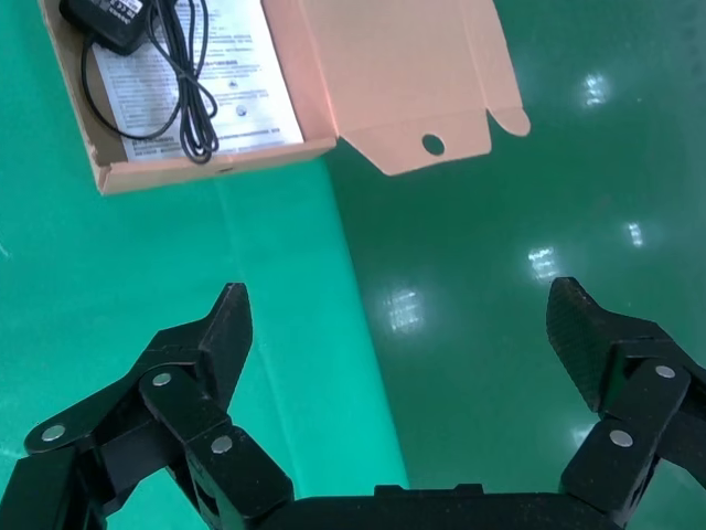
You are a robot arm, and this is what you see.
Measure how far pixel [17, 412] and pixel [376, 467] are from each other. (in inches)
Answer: roughly 11.3 inches
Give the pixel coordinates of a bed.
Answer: I can't tell, because I don't see any bed.
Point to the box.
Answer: [207, 171]
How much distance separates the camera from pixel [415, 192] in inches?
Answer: roughly 20.1 inches
